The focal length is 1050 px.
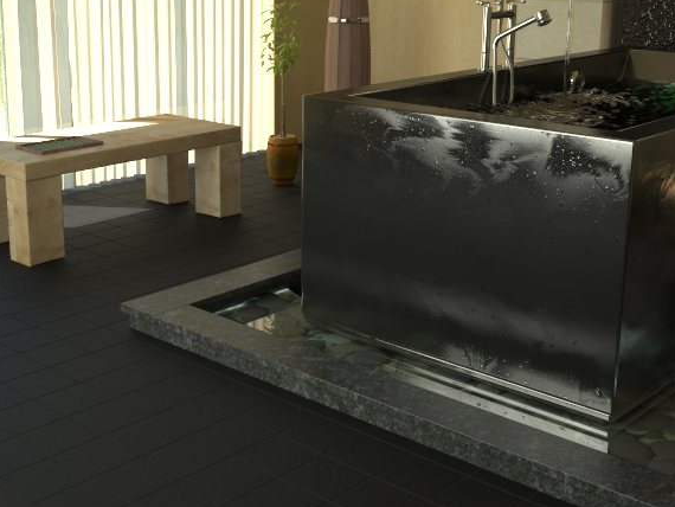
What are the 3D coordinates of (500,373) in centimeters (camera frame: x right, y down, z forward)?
(44, 33, 290)

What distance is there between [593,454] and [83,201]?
123 inches

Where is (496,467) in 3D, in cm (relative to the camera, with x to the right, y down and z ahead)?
(37, 50, 250)

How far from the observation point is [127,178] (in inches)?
213

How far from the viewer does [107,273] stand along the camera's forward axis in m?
3.89

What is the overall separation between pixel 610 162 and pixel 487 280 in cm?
49

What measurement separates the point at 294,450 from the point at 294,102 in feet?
12.9

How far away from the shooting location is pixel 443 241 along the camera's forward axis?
293cm

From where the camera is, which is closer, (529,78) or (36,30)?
(529,78)

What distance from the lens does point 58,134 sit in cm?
440

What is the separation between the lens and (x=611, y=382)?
8.80 feet

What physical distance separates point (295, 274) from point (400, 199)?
810mm

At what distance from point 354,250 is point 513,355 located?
0.59 metres

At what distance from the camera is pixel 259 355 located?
9.66 ft

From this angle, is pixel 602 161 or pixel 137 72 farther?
pixel 137 72

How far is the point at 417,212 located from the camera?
2971 mm

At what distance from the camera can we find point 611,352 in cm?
267

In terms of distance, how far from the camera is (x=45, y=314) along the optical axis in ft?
11.3

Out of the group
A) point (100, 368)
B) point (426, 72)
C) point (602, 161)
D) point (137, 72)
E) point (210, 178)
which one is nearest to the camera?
point (602, 161)

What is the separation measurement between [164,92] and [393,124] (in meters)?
2.71

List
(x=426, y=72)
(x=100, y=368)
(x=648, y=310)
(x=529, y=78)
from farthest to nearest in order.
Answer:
(x=426, y=72)
(x=529, y=78)
(x=100, y=368)
(x=648, y=310)

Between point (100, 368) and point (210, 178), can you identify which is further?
point (210, 178)

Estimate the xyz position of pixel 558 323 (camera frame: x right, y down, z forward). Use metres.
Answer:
(0.57, 0.18, 2.75)
